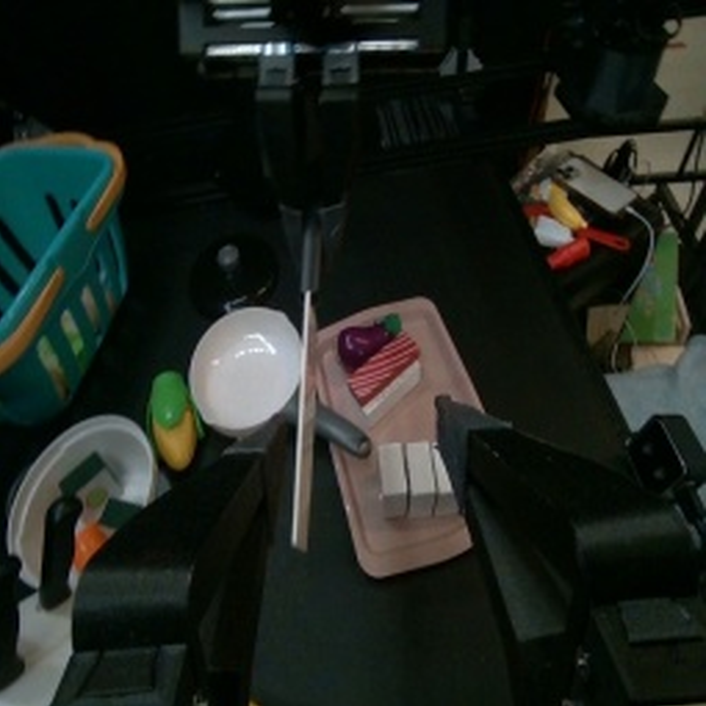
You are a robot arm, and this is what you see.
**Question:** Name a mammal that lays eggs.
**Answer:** The echidna is a mammal that lays eggs.

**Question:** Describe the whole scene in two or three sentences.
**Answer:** A dark tabletop is set with play kitchen items, including a white pan with a grey handle, a toy corn cob and a tray of toy food. A plastic basket and a pale bowl of objects sit on the left, while more toys and a cable lie off to the right. Black robot gripper parts reach in from the top and bottom of the view.

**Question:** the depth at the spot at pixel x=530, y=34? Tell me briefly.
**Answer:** Somewhere near 763 mm.

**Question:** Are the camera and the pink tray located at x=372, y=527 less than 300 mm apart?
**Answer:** No

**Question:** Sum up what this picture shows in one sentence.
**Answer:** Robot grippers are positioned over a black table that holds toy food, a small pan, a tray and a basket.

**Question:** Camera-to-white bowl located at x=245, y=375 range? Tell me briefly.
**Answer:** Estimated at 459 mm.

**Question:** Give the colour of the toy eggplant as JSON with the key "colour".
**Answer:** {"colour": "purple"}

